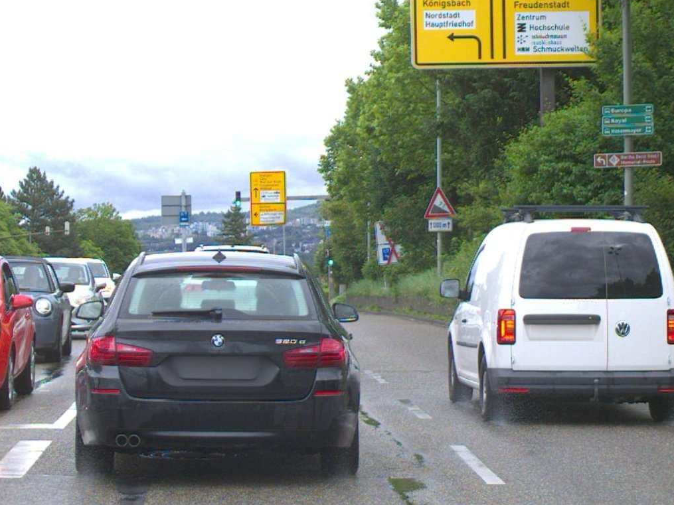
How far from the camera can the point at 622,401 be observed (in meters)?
19.0

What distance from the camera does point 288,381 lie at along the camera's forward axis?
13610 mm

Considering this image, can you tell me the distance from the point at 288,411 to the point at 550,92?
32289 mm

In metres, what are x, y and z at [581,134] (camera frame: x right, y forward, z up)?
(4.19, 39.18, 2.02)

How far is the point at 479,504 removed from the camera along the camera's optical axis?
1361 cm

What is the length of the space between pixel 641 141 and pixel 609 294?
1955cm

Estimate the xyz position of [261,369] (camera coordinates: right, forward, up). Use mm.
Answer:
(-447, 13595, -698)

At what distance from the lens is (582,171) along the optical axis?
1537 inches

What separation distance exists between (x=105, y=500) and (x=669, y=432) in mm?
7090

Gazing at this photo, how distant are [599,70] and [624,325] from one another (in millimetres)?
27114

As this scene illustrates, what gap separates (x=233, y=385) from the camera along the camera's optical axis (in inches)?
537

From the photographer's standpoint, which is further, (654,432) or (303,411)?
(654,432)

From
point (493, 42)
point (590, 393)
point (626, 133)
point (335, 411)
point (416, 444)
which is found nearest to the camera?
point (335, 411)

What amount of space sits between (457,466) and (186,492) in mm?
2565

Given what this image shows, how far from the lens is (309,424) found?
13.4m

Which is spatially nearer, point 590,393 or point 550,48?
point 590,393

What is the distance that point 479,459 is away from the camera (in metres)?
16.3

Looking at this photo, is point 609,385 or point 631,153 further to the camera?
point 631,153

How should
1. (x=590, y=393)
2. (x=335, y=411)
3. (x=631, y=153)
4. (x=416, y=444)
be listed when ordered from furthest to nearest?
(x=631, y=153)
(x=590, y=393)
(x=416, y=444)
(x=335, y=411)

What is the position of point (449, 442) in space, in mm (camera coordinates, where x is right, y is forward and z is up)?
(873, 17781, -1478)

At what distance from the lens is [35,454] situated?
53.5ft

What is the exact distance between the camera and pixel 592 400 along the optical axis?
19.2 meters

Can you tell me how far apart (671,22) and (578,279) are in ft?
65.4
